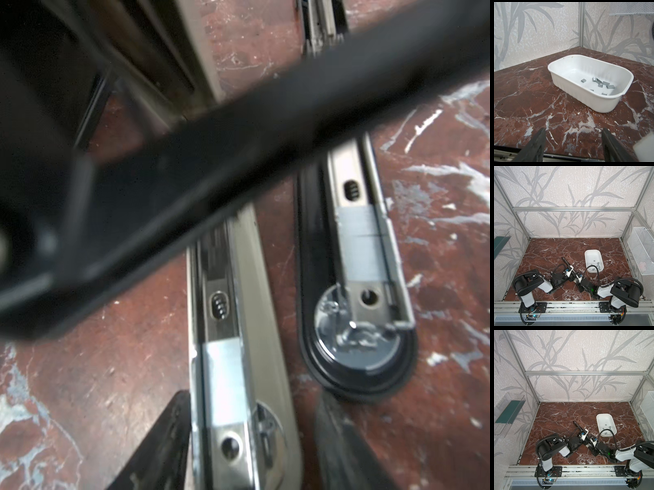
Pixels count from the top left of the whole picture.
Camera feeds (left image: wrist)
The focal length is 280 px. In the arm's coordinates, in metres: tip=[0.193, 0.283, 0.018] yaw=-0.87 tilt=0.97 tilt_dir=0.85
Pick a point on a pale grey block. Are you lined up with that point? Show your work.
Pale grey block: at (360, 242)
Going straight down, the gripper lands at: (246, 404)
Offset right in the picture ≈ 0.043 m
Offset up in the picture ≈ 0.043 m
Picture right, in the arm's axes = (cos(yaw), sin(yaw)) = (cos(-0.87), sin(-0.87)) = (0.645, -0.764)
Picture up, in the arm's axes = (-sin(yaw), cos(yaw)) = (0.764, 0.645)
Move = offset right × picture right + offset up × picture up = 0.043 × (0.645, -0.764) + 0.043 × (0.764, 0.645) = (0.061, -0.005) m
Target = tip + move = (0.193, 0.283) + (0.061, -0.005) = (0.254, 0.278) m
Distance to move = √(0.061² + (-0.005)²) = 0.061 m
Lined up (within 0.02 m)? 0.061 ≥ 0.02, so no
